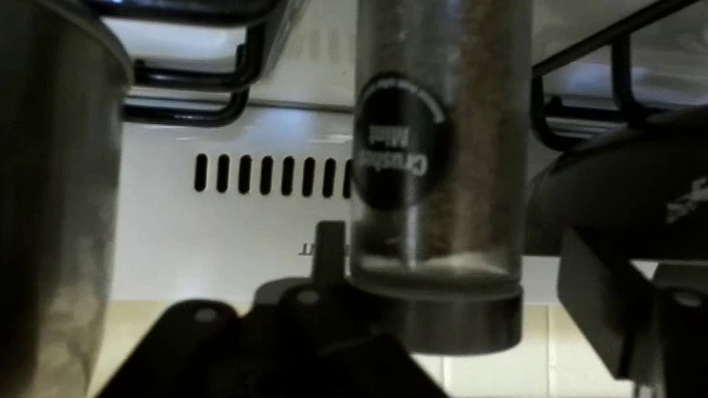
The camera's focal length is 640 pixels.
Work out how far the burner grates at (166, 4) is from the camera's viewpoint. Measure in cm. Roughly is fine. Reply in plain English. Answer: It's about 12 centimeters away.
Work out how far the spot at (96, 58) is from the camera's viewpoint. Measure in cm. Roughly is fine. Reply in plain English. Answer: It's about 12 centimeters away.
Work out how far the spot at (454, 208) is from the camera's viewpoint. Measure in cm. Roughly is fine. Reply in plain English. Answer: It's about 14 centimeters away.
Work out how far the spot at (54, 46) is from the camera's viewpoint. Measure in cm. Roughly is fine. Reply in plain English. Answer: It's about 11 centimeters away.
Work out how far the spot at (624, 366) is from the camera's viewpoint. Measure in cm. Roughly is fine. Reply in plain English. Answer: It's about 14 centimeters away.
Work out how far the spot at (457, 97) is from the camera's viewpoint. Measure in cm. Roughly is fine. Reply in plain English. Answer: It's about 14 centimeters away.
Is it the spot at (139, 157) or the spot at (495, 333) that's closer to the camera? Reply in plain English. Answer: The spot at (495, 333) is in front.
